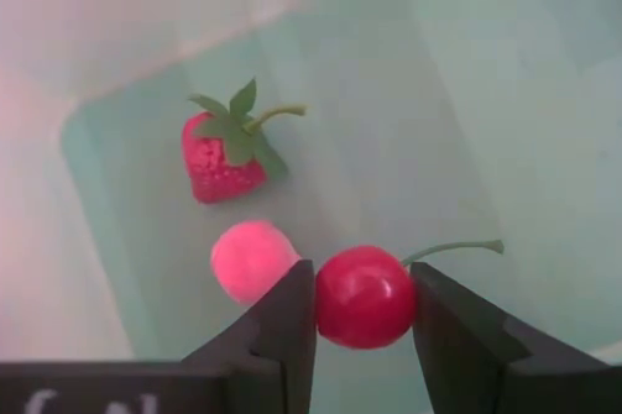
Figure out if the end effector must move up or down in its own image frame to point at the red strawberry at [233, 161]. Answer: up
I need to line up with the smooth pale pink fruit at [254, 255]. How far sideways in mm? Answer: left by 32
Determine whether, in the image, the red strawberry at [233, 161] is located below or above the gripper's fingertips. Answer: above
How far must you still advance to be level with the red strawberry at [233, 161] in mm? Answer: 37
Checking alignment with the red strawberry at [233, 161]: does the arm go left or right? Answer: left
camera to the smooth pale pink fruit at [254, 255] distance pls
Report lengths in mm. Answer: 133
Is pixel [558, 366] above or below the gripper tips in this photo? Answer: below
